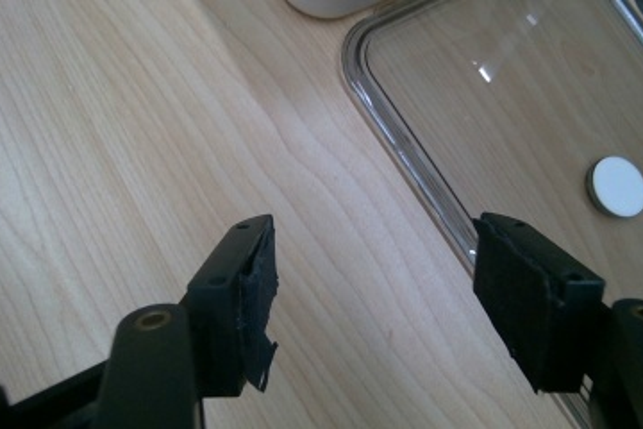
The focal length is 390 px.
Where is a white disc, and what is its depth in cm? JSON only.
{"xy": [618, 188], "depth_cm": 21.6}
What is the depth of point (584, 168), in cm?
22.1
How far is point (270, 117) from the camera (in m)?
0.185
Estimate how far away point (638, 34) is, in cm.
25.4
